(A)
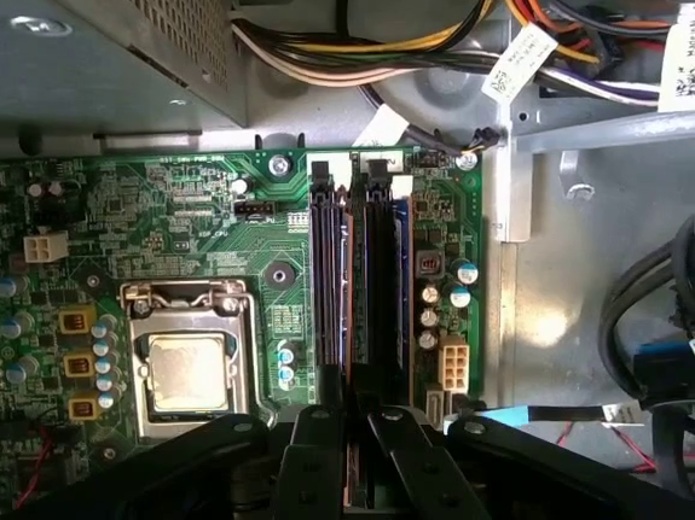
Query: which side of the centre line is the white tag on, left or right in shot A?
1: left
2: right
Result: 2: right
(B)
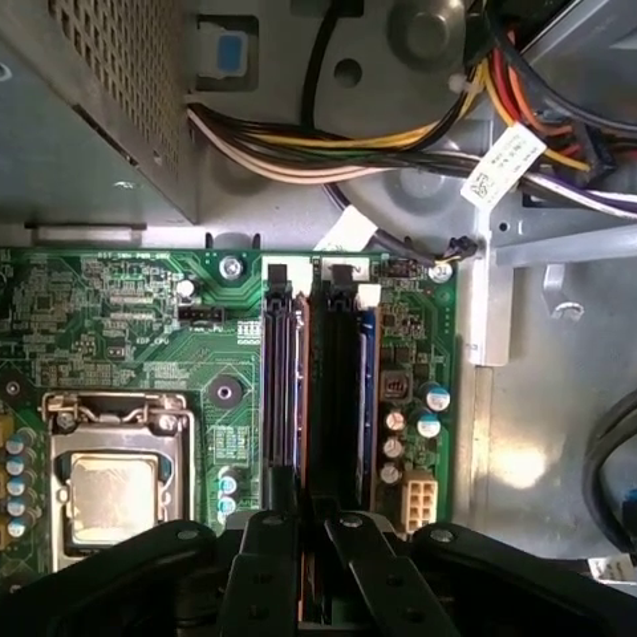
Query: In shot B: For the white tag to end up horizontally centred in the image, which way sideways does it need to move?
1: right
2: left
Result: 2: left
